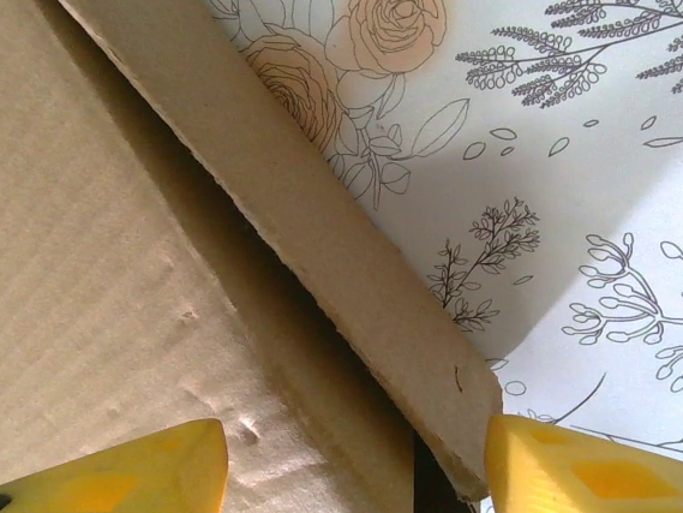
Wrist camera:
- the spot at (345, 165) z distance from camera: 14 cm
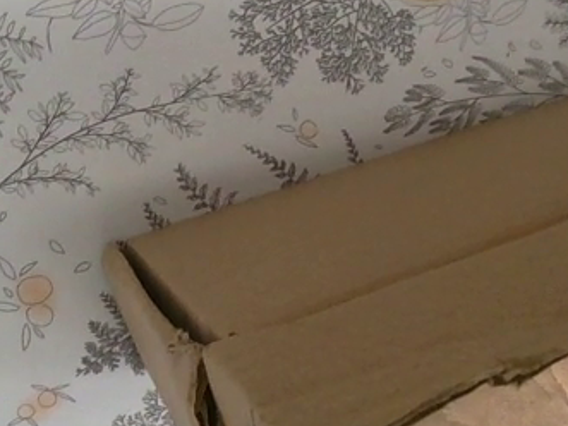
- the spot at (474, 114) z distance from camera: 31 cm
